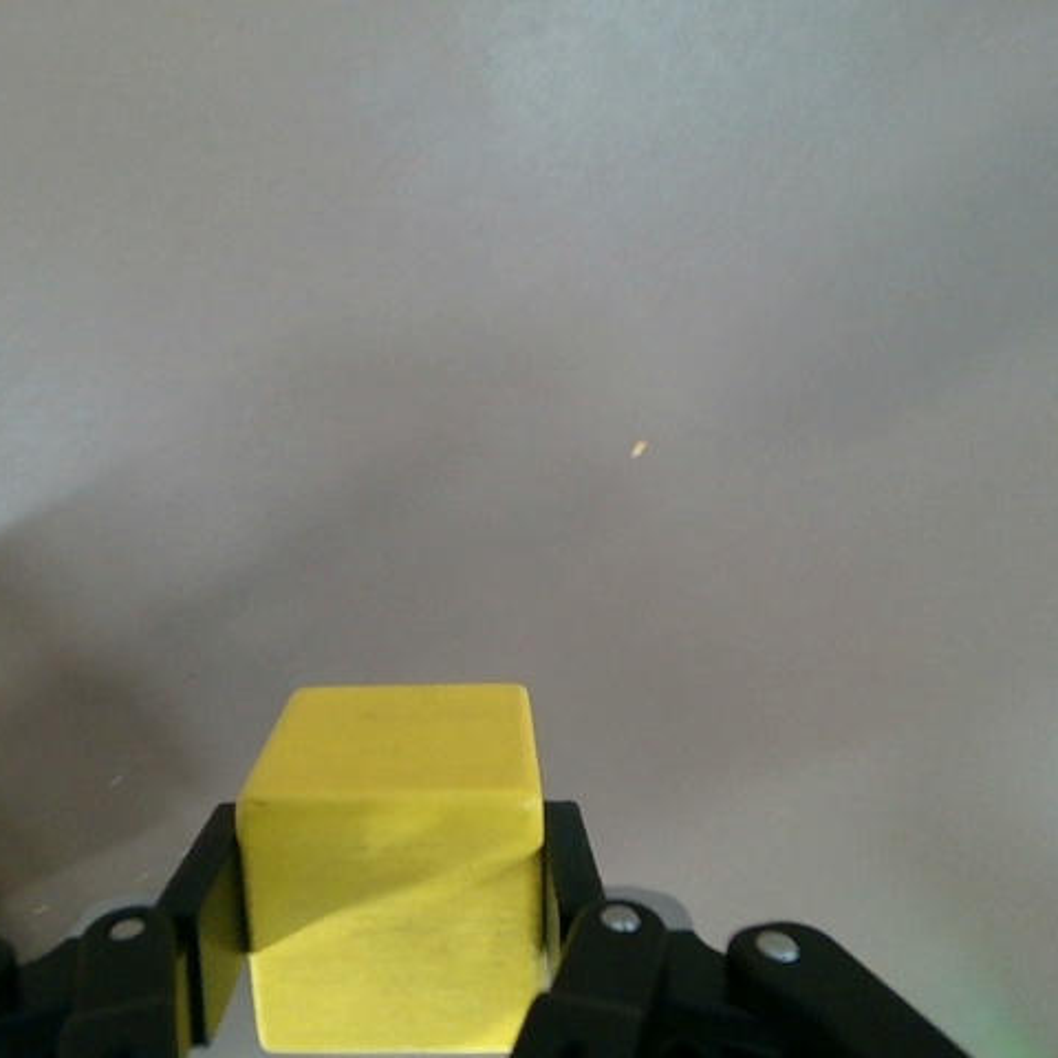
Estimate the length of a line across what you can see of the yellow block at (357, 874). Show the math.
Real size: about 5.0 cm
Endpoints: (241, 885), (546, 857)
Size in the image = sqrt((546 - 241)^2 + (885 - 857)^2) = 306 px
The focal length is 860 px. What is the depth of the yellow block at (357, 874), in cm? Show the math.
Depth = focal length * real size / size in the image = 860 * 5.0 / 306 = 14.1 cm
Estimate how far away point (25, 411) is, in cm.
37.3
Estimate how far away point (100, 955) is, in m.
0.109
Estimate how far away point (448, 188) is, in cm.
34.1
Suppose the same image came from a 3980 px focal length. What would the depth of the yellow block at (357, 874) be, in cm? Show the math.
Depth = focal length * real size / size in the image = 3980 * 5.0 / 306 = 65.0 cm
